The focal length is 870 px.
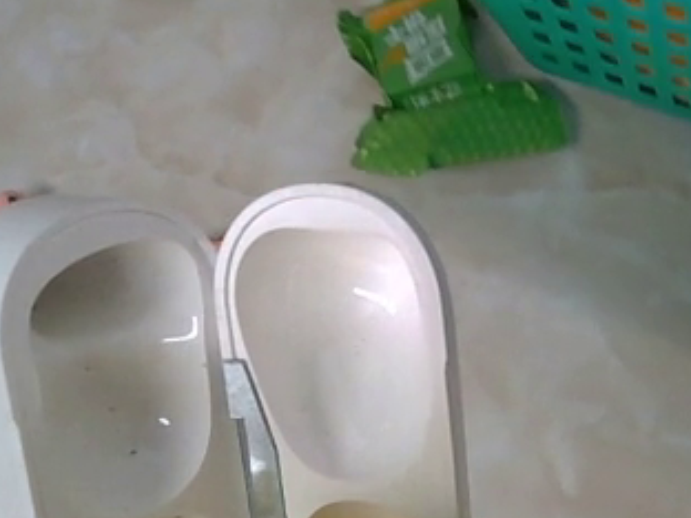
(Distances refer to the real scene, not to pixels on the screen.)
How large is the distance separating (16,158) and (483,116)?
0.571 ft

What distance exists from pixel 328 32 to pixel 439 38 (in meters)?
0.054

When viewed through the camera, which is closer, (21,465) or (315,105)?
(21,465)

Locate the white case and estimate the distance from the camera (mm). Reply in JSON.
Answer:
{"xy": [213, 377], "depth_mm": 91}

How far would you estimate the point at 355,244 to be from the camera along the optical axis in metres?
0.085

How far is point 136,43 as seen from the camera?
33.8 centimetres

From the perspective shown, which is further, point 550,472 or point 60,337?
point 550,472

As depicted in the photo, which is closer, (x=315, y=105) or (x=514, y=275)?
(x=514, y=275)

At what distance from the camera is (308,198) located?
0.271 feet

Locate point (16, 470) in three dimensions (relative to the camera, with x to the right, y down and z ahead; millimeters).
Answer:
(-28, 18, 79)

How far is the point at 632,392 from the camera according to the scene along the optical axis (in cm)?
23.3

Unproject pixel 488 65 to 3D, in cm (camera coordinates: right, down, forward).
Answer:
(4.8, -6.5, 29.0)

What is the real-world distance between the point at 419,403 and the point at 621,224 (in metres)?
0.186

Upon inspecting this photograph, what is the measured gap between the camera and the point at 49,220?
0.083 meters

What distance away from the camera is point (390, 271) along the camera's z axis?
0.276 ft

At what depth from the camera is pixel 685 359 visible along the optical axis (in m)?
0.232

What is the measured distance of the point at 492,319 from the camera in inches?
9.96

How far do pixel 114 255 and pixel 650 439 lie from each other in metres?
0.179
